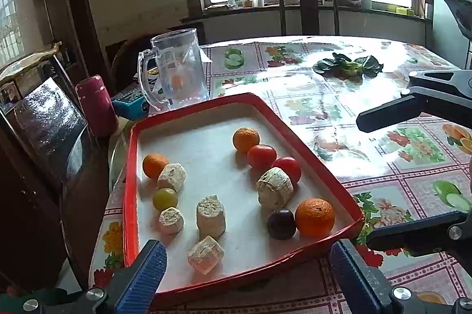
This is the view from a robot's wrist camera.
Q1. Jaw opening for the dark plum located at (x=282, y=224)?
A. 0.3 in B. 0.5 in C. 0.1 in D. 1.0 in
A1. D. 1.0 in

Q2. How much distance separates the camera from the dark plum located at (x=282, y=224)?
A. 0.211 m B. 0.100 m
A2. A. 0.211 m

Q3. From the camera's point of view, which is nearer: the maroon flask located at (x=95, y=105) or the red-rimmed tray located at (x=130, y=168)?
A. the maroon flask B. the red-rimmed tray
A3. B. the red-rimmed tray

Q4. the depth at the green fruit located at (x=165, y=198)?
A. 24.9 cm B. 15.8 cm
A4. A. 24.9 cm

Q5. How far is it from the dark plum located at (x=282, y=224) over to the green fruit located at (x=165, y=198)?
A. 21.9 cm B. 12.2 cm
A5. B. 12.2 cm

